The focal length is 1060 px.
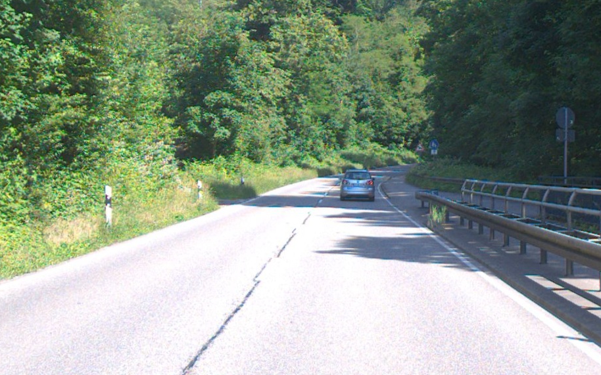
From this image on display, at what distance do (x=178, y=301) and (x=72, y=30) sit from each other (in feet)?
40.6

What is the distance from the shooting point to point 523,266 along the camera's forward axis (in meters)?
16.5

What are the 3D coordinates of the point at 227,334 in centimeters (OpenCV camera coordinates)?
(-70, 136, 1039)

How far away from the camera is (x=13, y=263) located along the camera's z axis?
17309 millimetres

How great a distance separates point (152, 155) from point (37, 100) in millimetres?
24270

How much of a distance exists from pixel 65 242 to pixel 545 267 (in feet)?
31.3

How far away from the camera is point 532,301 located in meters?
12.9

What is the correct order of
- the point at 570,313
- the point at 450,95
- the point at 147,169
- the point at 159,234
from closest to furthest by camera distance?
the point at 570,313 → the point at 159,234 → the point at 147,169 → the point at 450,95

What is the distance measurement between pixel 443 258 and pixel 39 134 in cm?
913

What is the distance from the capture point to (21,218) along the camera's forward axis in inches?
871

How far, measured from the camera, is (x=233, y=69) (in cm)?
6180

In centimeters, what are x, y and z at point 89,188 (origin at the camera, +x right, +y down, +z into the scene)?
(-553, 3, 2828)

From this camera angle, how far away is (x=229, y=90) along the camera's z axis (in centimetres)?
6272

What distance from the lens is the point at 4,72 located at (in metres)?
21.0

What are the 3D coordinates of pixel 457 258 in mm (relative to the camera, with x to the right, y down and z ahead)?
(2839, 1226, 19057)

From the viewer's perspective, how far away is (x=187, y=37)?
2740 inches

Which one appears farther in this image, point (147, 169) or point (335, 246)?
point (147, 169)

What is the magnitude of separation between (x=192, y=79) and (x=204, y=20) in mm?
9246

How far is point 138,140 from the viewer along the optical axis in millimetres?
46895

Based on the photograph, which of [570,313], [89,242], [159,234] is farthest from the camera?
[159,234]

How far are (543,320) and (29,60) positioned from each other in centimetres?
1350

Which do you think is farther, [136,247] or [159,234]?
[159,234]

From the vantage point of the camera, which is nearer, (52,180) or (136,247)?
(136,247)
